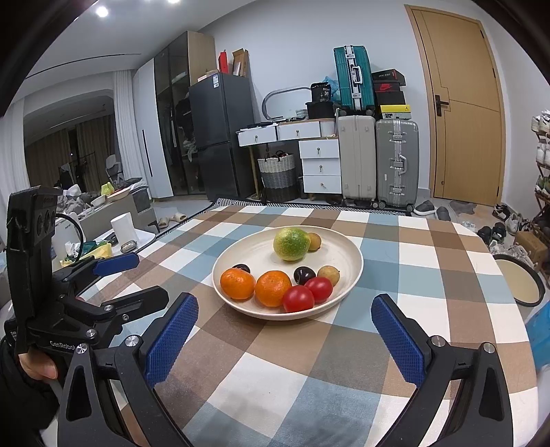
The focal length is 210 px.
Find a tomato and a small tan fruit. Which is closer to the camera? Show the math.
Tomato: pixel (298, 298), depth: about 19.8 cm
Small tan fruit: pixel (329, 272), depth: about 23.9 cm
Comparison: 19.8 < 23.9
Answer: tomato
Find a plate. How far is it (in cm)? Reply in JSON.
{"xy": [254, 252], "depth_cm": 33.8}
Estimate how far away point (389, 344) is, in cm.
8.3
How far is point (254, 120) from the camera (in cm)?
216.8
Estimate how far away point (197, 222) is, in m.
0.520
